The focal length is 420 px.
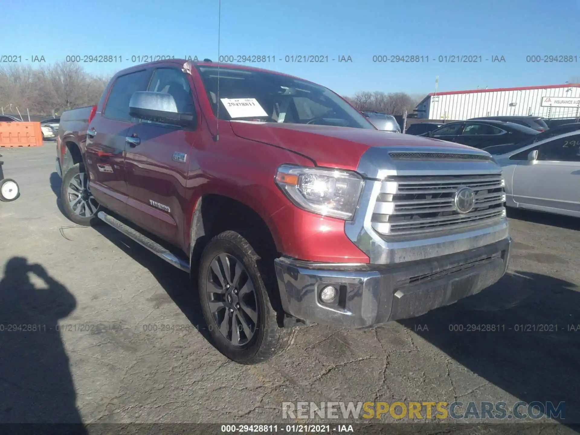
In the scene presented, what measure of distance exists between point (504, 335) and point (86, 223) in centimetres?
546

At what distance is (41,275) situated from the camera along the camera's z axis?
4258 millimetres

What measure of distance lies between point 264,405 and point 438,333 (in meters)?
1.56

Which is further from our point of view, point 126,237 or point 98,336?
point 126,237

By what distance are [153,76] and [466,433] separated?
3884 millimetres

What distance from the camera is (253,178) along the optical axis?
2.44 m

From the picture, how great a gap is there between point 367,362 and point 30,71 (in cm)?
6445

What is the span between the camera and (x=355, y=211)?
7.40ft

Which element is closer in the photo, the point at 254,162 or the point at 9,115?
the point at 254,162

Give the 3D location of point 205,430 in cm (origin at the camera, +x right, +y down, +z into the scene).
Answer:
(-45, 113, 221)

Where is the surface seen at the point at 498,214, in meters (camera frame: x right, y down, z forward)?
(1.51, -0.02, 3.02)

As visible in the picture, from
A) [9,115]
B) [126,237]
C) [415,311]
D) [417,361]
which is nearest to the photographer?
[415,311]

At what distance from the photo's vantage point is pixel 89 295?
381cm

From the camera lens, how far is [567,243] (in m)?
5.60

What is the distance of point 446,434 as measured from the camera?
7.30 feet

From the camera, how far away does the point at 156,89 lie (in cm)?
402

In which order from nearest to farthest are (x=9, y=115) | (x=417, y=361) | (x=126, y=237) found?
1. (x=417, y=361)
2. (x=126, y=237)
3. (x=9, y=115)

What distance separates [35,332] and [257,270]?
196 centimetres

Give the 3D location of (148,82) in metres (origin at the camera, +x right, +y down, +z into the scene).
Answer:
(-1.40, -1.34, 4.12)

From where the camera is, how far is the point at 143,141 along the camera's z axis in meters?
3.65

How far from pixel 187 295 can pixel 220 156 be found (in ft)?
5.40

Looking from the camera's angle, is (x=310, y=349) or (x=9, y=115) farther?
(x=9, y=115)

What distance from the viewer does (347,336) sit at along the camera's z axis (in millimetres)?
3201
